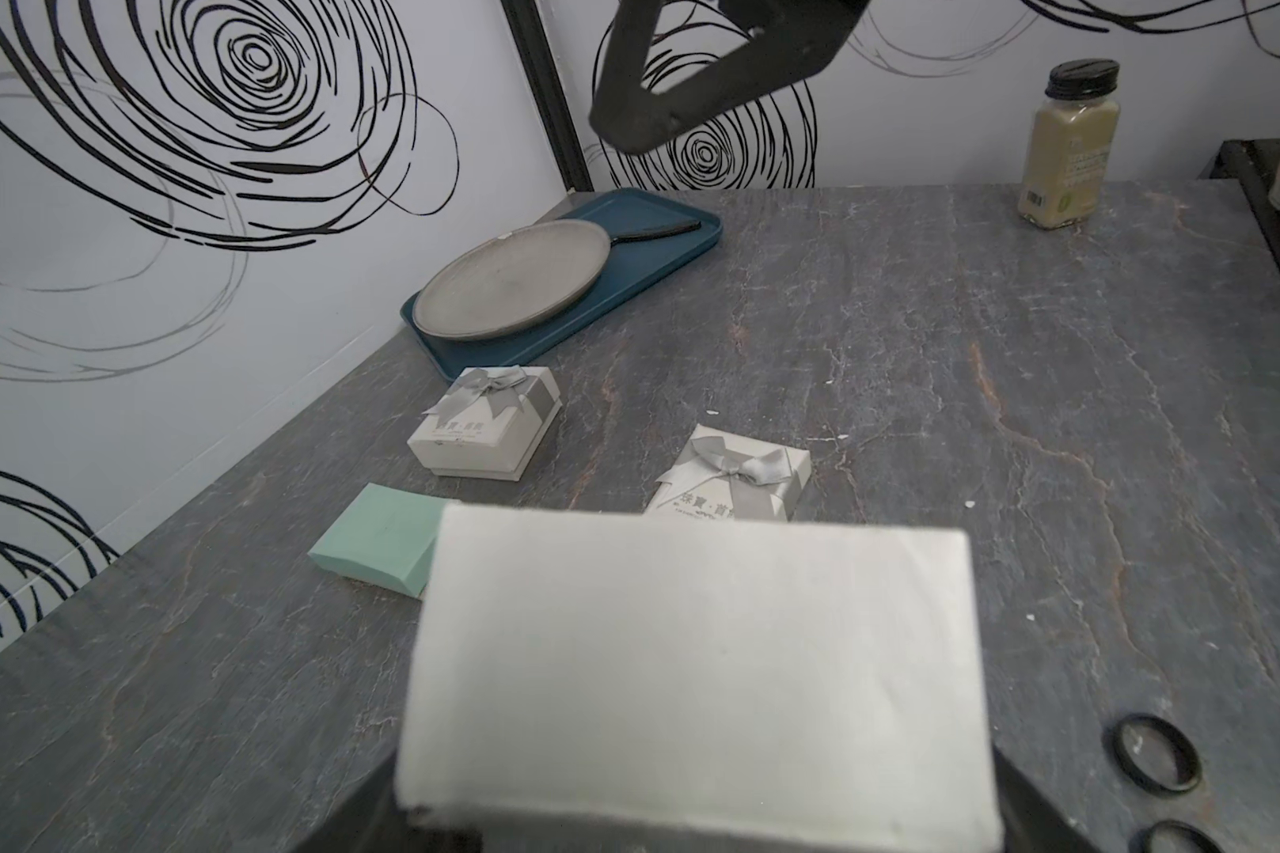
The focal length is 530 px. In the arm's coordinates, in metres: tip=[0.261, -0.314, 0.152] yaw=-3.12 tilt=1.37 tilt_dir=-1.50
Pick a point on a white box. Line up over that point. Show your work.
White box: at (705, 502)
Going straight down, the gripper lands at: (699, 682)
Gap right in the picture ≈ -0.025 m
Gap up in the picture ≈ 0.144 m
Picture right, in the arm's axes = (cos(yaw), sin(yaw)) = (cos(-3.12), sin(-3.12)) = (-1.000, -0.022)
Picture up, in the arm's axes = (-sin(yaw), cos(yaw)) = (0.022, -1.000)
Move = gap right × picture right + gap up × picture up = -0.025 × (-1.000, -0.022) + 0.144 × (0.022, -1.000) = (0.028, -0.143) m
New position = tip + move = (0.261, -0.314) + (0.028, -0.143) = (0.289, -0.457) m
Distance to move = √(0.028² + (-0.143)²) = 0.146 m
Already lined up (within 0.02 m)? 0.146 ≥ 0.02, so no
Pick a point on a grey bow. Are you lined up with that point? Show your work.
Grey bow: at (758, 475)
Going straight down, the gripper lands at: (699, 682)
Gap right in the picture ≈ 0.005 m
Gap up in the picture ≈ 0.153 m
Picture right, in the arm's axes = (cos(yaw), sin(yaw)) = (cos(-3.12), sin(-3.12)) = (-1.000, -0.022)
Picture up, in the arm's axes = (-sin(yaw), cos(yaw)) = (0.022, -1.000)
Move = gap right × picture right + gap up × picture up = 0.005 × (-1.000, -0.022) + 0.153 × (0.022, -1.000) = (-0.002, -0.153) m
New position = tip + move = (0.261, -0.314) + (-0.002, -0.153) = (0.259, -0.467) m
Distance to move = √((-0.002)² + (-0.153)²) = 0.153 m
Lined up (within 0.02 m)? 0.153 ≥ 0.02, so no
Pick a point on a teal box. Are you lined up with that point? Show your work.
Teal box: at (373, 547)
Going straight down, the gripper lands at: (699, 682)
Gap right in the picture ≈ -0.217 m
Gap up in the picture ≈ 0.139 m
Picture right, in the arm's axes = (cos(yaw), sin(yaw)) = (cos(-3.12), sin(-3.12)) = (-1.000, -0.022)
Picture up, in the arm's axes = (-sin(yaw), cos(yaw)) = (0.022, -1.000)
Move = gap right × picture right + gap up × picture up = -0.217 × (-1.000, -0.022) + 0.139 × (0.022, -1.000) = (0.220, -0.134) m
New position = tip + move = (0.261, -0.314) + (0.220, -0.134) = (0.481, -0.448) m
Distance to move = √(0.220² + (-0.134)²) = 0.258 m
Lined up (within 0.02 m)? 0.258 ≥ 0.02, so no
